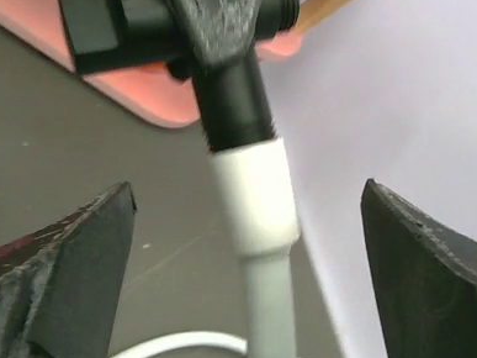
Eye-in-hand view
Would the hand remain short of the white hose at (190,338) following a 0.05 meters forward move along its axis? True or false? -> true
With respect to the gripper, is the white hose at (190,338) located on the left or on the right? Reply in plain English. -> I'd say left.
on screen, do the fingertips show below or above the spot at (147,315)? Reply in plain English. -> In the camera image, the fingertips are above the spot at (147,315).
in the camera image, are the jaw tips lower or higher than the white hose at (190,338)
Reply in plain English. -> The jaw tips are higher in the camera image.
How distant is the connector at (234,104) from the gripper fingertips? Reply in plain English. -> Close to 0.03 meters.
